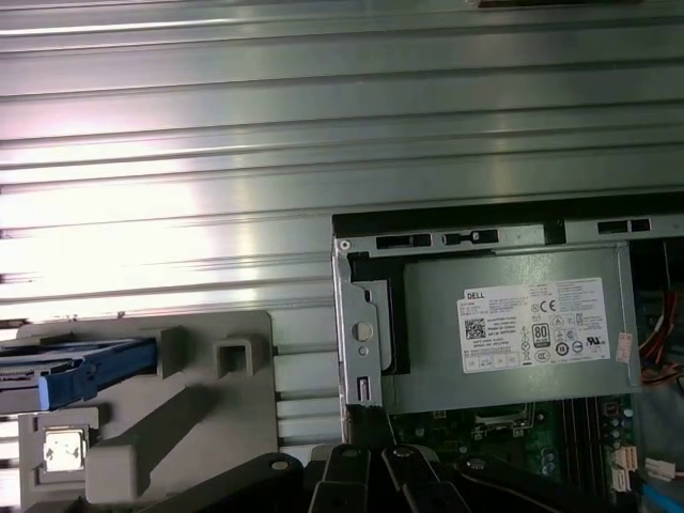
How far is the point at (363, 201) from where the picture was taken?
378 millimeters.
How far does the point at (219, 241) lie from the point of view of this shot?
373 millimeters.
The point at (578, 179) to the point at (612, 310), how far?
209 millimeters.
Let me know the depth of the point at (625, 135).
387 millimeters.
Could you estimate how far the point at (578, 179) is from the camera?
384 millimeters.
Tell me the distance from the camera to the point at (546, 309).
217 millimeters.
